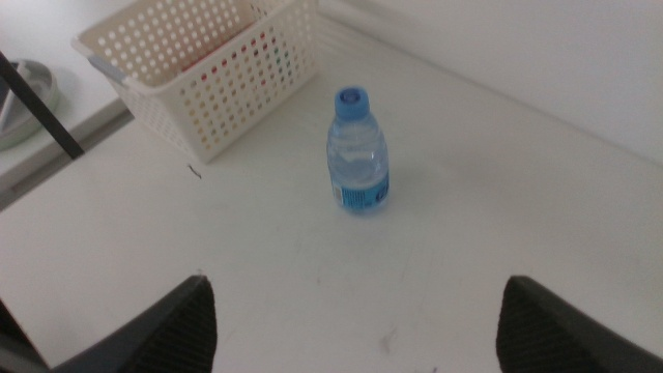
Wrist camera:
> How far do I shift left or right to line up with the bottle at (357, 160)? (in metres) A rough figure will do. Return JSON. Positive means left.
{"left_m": -0.02}
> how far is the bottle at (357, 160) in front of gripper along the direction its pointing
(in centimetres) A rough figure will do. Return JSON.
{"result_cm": 34}
